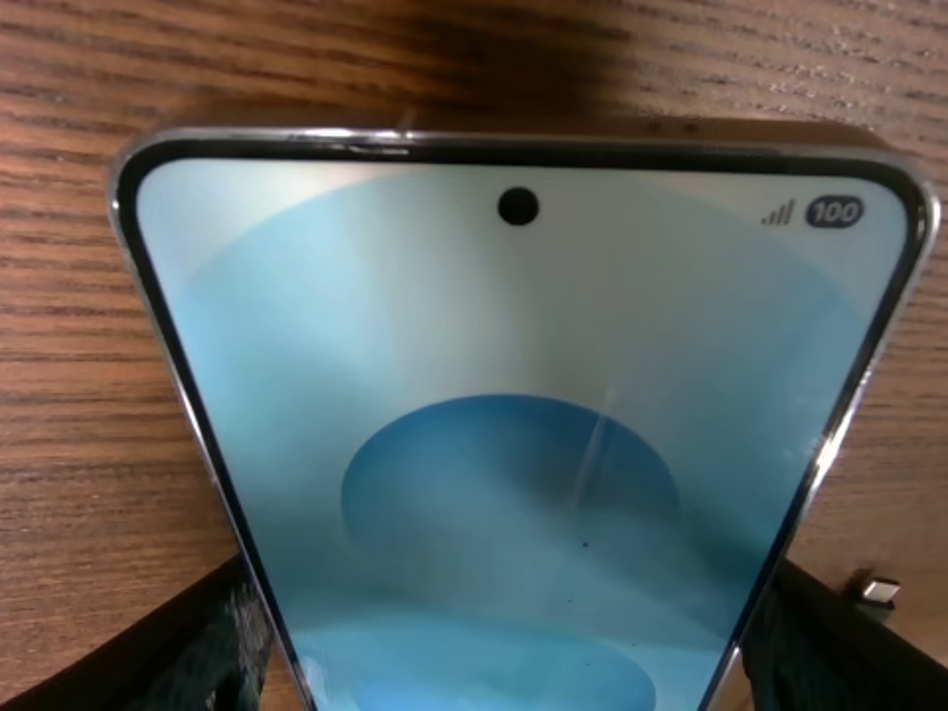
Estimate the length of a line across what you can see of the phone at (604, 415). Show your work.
Physical span ≈ 7.0 cm
Edge pixels: (190, 415), (850, 415)
Span in pixels = 850 - 190 = 660 px
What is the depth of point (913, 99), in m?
0.083
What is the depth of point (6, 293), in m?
0.064
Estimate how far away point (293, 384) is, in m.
0.064
